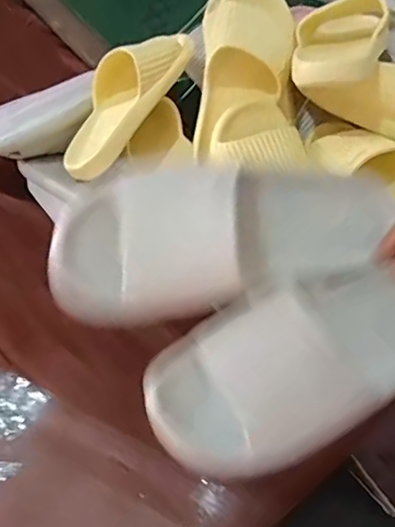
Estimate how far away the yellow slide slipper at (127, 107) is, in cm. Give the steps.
Edge pixels: (182, 34), (72, 178)
True size across the view ≈ 22.4 cm
Size in pixels = sqrt((182 - 72)^2 + (178 - 34)^2) = 181 px
Focal length ≈ 530 px
Depth = focal length * true size / size in pixels = 530 * 22.4 / 181 = 65.6 cm
